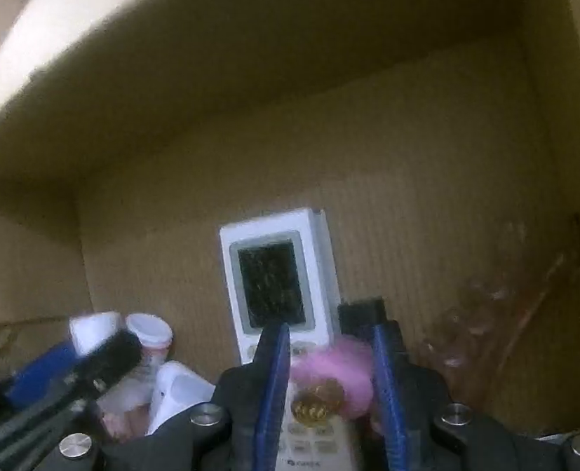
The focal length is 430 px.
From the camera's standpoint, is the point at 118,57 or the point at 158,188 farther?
the point at 158,188

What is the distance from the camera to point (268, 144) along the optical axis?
197 mm

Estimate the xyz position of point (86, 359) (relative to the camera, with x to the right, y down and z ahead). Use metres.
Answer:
(-0.086, 0.052, 0.162)

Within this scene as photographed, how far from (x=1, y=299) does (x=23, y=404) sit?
0.07m

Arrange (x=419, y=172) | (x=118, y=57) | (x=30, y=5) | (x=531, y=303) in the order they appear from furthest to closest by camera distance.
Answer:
(x=30, y=5), (x=419, y=172), (x=531, y=303), (x=118, y=57)

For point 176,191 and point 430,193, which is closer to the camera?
point 430,193

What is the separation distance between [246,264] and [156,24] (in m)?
0.10

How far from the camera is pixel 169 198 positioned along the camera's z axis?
226 millimetres

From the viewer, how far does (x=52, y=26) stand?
137mm

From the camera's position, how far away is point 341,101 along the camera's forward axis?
0.592 feet

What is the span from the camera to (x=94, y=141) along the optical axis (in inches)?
7.40

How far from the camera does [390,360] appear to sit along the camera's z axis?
0.324ft

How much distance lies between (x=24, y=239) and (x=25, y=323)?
49 mm

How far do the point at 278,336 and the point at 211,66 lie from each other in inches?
3.76

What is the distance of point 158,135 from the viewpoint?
200 mm

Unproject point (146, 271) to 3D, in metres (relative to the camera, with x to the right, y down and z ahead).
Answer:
(-0.081, 0.020, 0.235)

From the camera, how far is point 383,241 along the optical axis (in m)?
0.17

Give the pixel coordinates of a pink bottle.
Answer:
(341, 366)

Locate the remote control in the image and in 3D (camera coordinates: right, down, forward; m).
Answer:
[278,279], at (-0.005, 0.018, 0.174)
